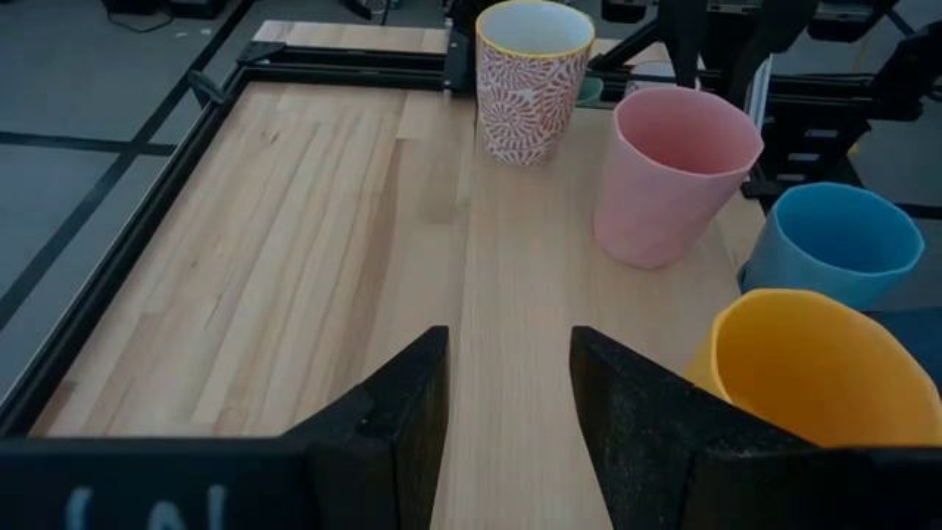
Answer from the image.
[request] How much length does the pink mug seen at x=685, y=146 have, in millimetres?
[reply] 123 mm
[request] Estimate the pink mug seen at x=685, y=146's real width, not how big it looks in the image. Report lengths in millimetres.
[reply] 78 mm
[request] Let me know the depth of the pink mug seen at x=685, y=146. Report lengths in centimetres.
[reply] 33.0 cm
